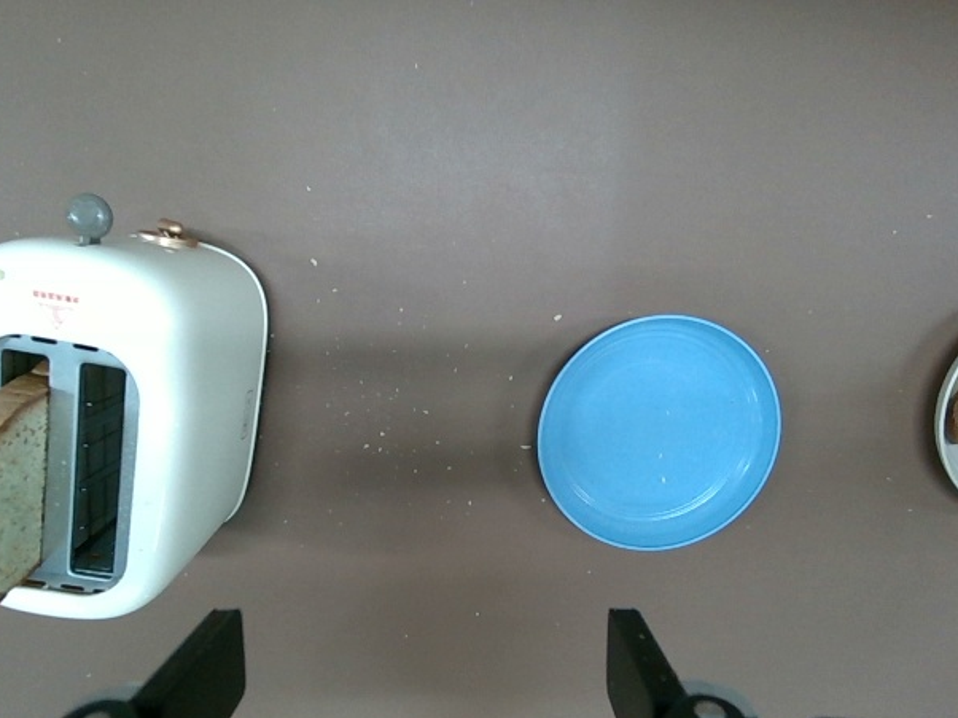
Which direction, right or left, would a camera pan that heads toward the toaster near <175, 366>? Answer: Left.
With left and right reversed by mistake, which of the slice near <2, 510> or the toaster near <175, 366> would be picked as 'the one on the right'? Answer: The slice.
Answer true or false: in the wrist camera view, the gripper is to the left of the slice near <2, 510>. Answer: False.
